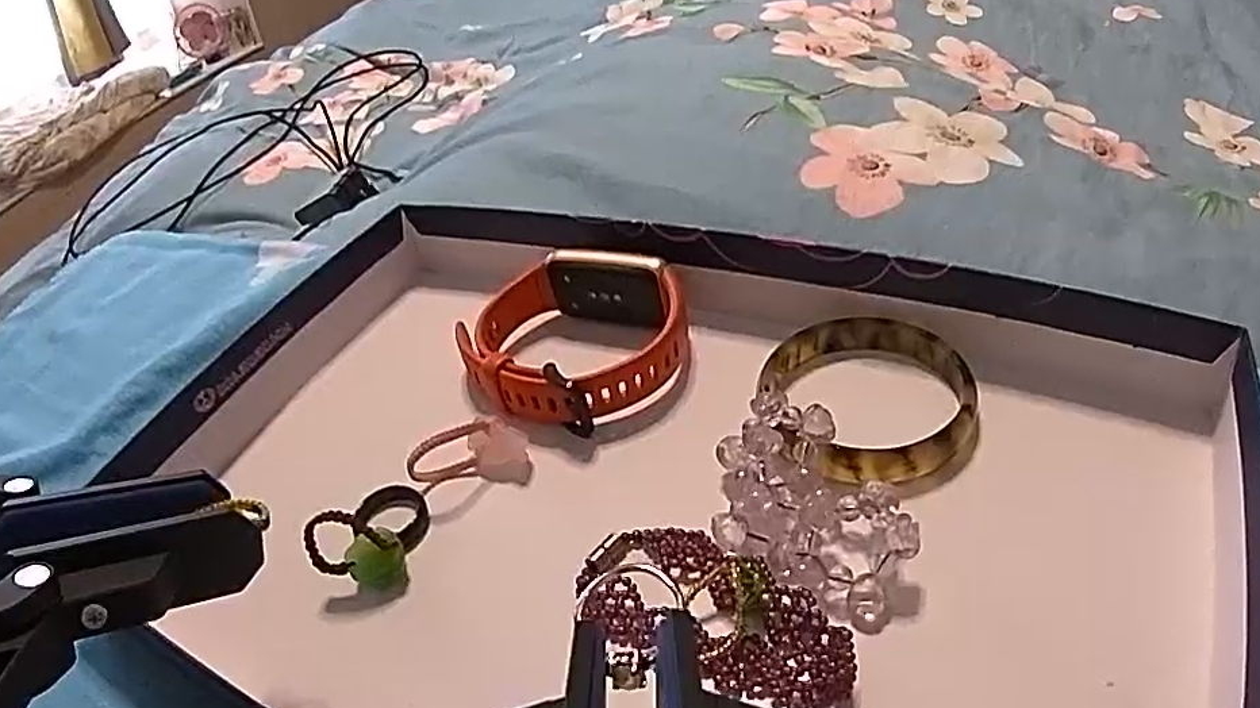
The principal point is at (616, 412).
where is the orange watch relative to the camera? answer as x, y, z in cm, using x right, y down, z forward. (-1.5, -5.1, 26.5)
